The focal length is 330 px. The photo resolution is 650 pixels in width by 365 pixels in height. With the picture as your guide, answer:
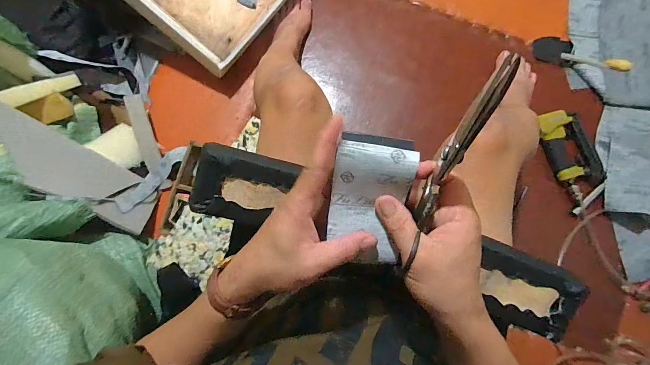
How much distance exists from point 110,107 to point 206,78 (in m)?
0.243

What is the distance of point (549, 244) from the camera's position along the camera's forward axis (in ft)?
2.609

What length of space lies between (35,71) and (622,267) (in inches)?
56.39

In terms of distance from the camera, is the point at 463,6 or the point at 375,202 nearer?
the point at 375,202

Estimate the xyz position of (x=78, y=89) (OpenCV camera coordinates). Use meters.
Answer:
(-0.609, -0.231, 0.821)

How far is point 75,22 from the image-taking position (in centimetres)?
81.6

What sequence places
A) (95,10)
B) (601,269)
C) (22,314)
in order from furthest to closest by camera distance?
1. (95,10)
2. (601,269)
3. (22,314)

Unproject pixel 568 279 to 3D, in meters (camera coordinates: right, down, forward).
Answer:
(0.279, 0.111, 0.375)

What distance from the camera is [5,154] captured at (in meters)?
0.619

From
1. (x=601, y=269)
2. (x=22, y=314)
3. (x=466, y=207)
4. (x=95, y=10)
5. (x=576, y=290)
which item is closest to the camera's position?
(x=466, y=207)

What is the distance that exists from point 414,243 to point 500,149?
0.239 m

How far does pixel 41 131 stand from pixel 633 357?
53.57 inches

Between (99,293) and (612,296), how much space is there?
1039 millimetres

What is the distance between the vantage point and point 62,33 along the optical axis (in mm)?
798

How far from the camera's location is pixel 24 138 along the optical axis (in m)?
0.651

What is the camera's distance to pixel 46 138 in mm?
678

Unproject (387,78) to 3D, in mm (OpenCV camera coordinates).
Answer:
(168, -276, 876)

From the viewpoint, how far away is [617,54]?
2.805ft

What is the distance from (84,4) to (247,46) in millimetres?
417

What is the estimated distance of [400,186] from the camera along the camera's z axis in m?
0.295

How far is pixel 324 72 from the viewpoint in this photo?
2.835 ft

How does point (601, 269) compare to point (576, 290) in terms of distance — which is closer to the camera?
point (576, 290)

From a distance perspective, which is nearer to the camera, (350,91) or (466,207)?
(466,207)
